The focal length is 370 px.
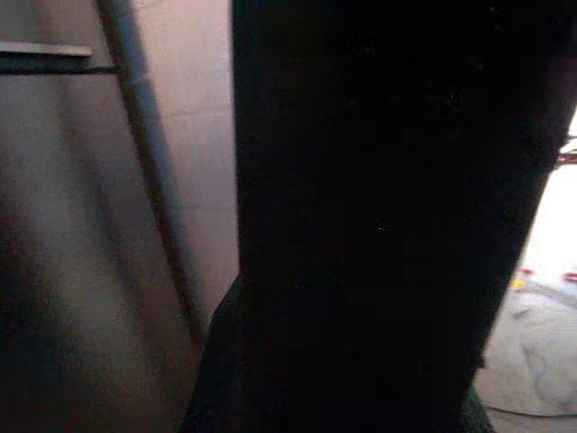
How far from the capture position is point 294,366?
0.061m

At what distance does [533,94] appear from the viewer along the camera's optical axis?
0.047 metres

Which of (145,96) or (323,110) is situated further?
(145,96)

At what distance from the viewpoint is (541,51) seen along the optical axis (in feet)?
0.148

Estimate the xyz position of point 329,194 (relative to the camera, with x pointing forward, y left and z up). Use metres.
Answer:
(0.053, -0.006, 0.003)

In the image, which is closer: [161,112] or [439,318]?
[439,318]

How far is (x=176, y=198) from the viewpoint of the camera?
93.4 centimetres

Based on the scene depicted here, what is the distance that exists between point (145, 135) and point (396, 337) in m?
0.856

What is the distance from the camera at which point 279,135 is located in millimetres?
50

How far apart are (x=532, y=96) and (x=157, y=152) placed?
2.939 feet

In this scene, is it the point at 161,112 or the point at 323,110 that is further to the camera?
the point at 161,112

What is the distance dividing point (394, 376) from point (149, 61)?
92.4 cm

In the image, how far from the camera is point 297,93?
0.049 m

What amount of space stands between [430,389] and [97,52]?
0.826 m

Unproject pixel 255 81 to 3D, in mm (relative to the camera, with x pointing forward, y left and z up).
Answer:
(48, 4, 17)

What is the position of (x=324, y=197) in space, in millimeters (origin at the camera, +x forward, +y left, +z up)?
(53, -5, 2)

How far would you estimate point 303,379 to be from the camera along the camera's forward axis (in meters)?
0.062

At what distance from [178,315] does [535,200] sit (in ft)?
3.107

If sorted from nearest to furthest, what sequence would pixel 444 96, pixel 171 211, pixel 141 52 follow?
1. pixel 444 96
2. pixel 141 52
3. pixel 171 211

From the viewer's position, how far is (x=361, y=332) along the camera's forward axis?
6.0cm

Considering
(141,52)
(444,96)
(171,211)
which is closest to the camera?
(444,96)

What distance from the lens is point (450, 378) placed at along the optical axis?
0.206ft
